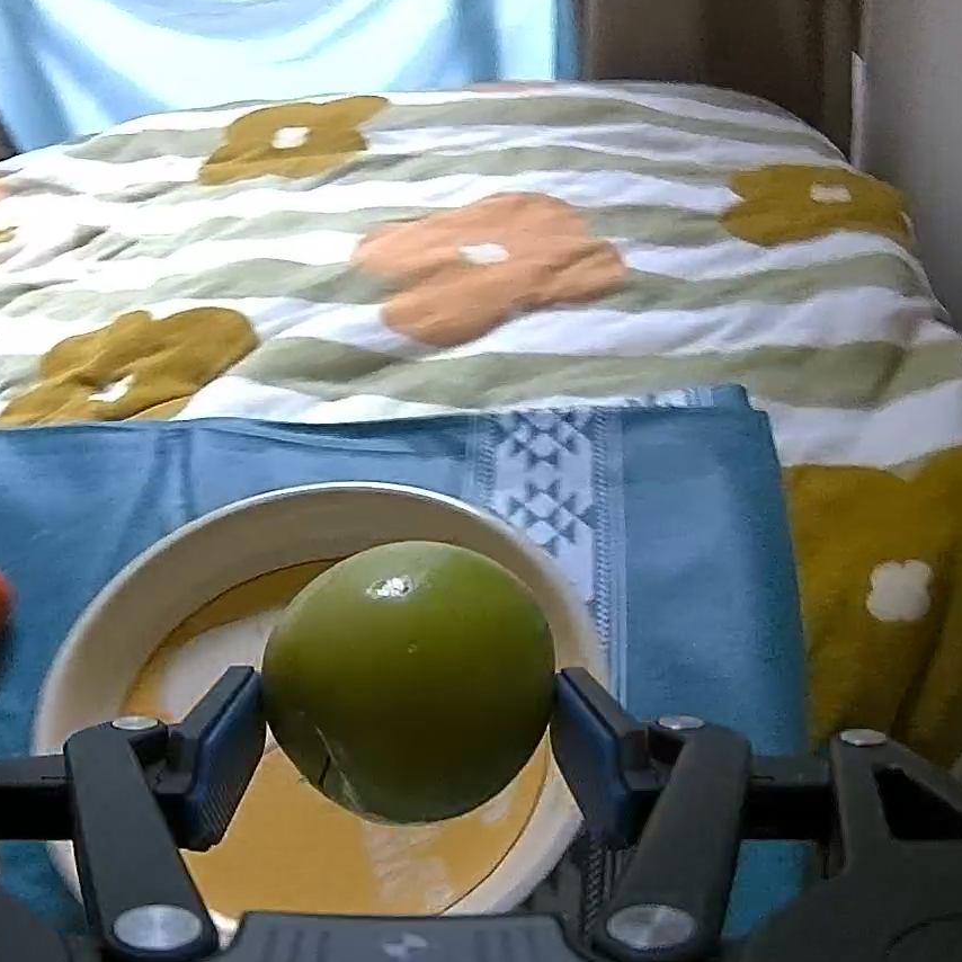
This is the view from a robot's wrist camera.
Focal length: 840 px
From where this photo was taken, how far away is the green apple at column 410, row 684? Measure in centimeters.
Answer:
12.2 cm
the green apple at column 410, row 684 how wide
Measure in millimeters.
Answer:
47 mm
